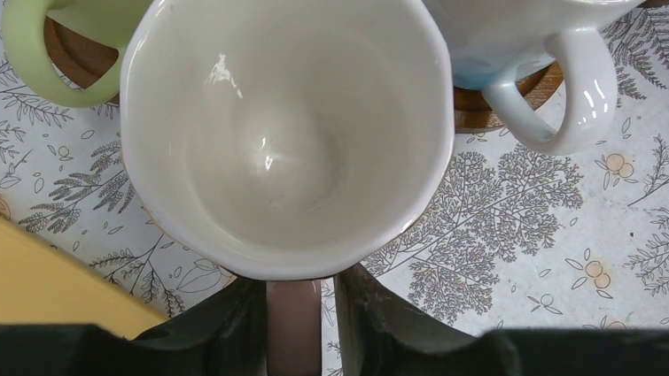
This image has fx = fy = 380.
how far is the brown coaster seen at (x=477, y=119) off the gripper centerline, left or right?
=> right 9.2 cm
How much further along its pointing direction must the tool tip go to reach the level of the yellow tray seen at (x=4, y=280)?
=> 2.5 cm
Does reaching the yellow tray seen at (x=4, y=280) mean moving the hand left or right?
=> left
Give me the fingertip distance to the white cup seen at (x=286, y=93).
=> 6.4 cm
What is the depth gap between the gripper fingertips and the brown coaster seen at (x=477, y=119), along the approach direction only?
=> 8.8 cm
